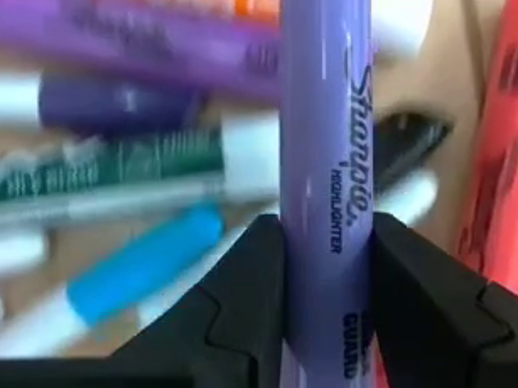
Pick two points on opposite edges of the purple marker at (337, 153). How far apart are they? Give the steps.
Real span ≈ 1.5 cm
Edge pixels: (283, 153), (372, 153)
Span in pixels = 372 - 283 = 89 px
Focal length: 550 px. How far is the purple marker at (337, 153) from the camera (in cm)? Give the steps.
Depth = focal length · real span / span in pixels = 550 · 1.5 / 89 = 9.3 cm
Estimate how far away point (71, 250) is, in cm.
13.4
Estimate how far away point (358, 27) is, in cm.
9.5
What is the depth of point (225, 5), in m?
0.13
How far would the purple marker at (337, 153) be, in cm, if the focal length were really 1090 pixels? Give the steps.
Depth = focal length · real span / span in pixels = 1090 · 1.5 / 89 = 18.4 cm
